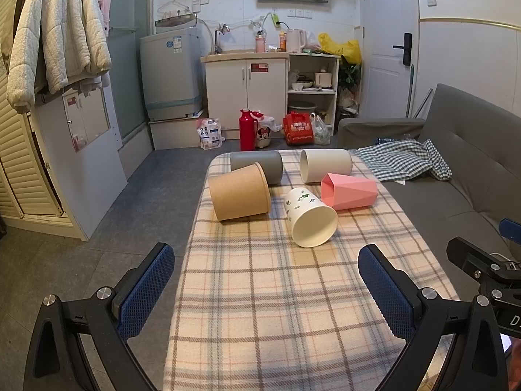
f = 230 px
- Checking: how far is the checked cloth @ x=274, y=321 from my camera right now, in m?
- Roughly 0.23 m
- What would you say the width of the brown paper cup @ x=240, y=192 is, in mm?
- Roughly 89 mm
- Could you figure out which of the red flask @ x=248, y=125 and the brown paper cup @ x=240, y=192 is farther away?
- The red flask
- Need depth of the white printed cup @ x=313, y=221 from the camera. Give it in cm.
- Roughly 32 cm
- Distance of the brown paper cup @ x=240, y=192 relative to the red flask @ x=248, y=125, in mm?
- Roughly 1424 mm
